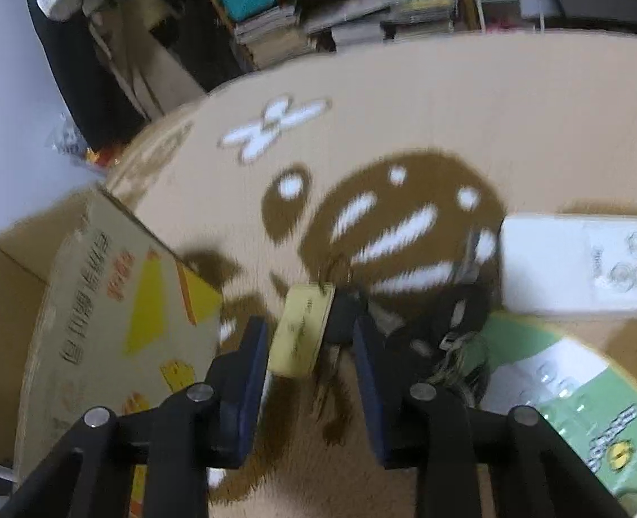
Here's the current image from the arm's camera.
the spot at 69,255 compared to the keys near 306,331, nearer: spot at 69,255
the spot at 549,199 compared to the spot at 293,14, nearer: spot at 549,199
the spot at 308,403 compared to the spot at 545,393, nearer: spot at 545,393
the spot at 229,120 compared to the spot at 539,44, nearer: spot at 539,44
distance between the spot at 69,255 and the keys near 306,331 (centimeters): 11
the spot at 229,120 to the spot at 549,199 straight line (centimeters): 31
